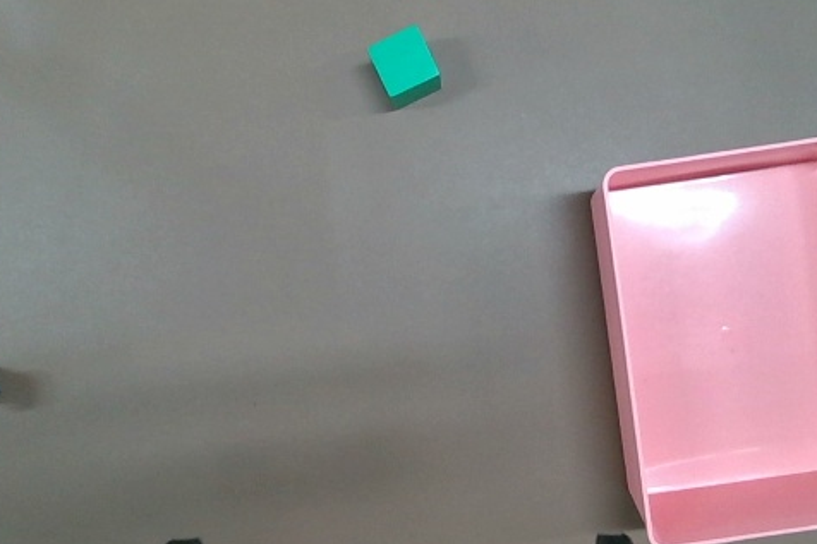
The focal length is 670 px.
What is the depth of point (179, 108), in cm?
63.1
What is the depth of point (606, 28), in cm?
61.6
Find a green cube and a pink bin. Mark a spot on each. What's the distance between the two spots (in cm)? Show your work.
Green cube: pixel (400, 57), depth ≈ 57.6 cm
Pink bin: pixel (759, 289), depth ≈ 63.2 cm
Gap in the image plane ≈ 39.3 cm
Depth gap = 63.2 - 57.6 = 5.6 cm
Distance = √(gap in the image plane² + depth gap²) = √(39.3² + 5.6²) = 39.7 cm
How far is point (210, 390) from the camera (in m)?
0.650
